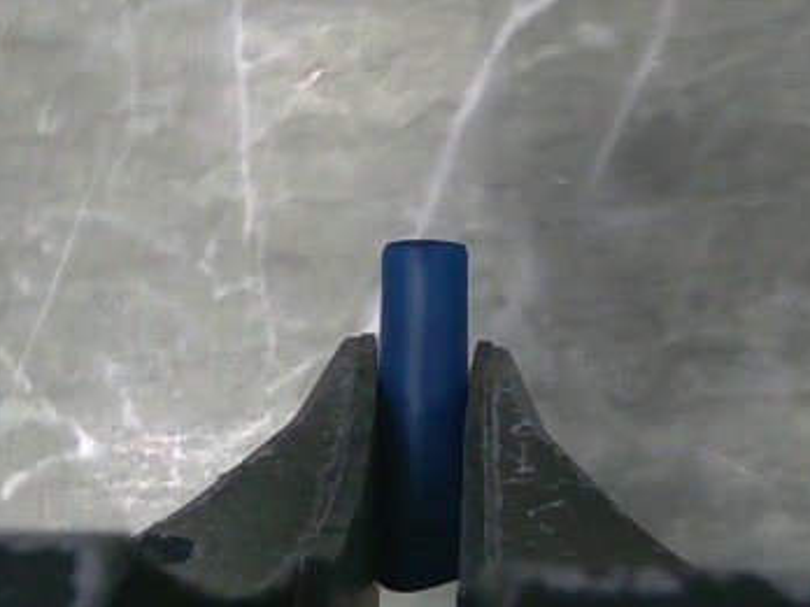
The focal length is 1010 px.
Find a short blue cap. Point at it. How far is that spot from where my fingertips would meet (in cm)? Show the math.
Where the fingertips would meet: at (440, 364), depth ≈ 14.9 cm
Short blue cap: at (422, 298), depth ≈ 12.4 cm
Forward = object depth - fingertip depth = 12.4 - 14.9 = -2.5 cm
Right of the fingertips ≈ -0.1 cm
Down from the fingertips ≈ -1.1 cm
Total distance = √(forward² + right² + down²) = √((-2.5)² + (-0.1)² + (-1.1)²) = 2.7 cm
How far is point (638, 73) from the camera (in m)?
0.209
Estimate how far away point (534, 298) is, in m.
0.213
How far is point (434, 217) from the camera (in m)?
0.212
